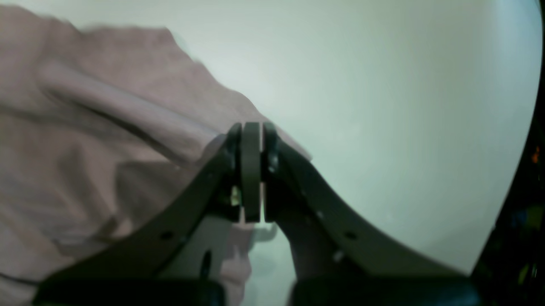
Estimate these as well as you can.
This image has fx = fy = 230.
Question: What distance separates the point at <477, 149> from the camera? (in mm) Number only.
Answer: 329

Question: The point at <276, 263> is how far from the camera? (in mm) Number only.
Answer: 235

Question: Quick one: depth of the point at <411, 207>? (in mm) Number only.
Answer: 295

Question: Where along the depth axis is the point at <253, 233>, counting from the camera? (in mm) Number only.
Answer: 226

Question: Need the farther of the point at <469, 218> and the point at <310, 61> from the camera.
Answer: point at <469, 218>

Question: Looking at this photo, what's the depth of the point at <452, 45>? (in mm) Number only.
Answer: 297

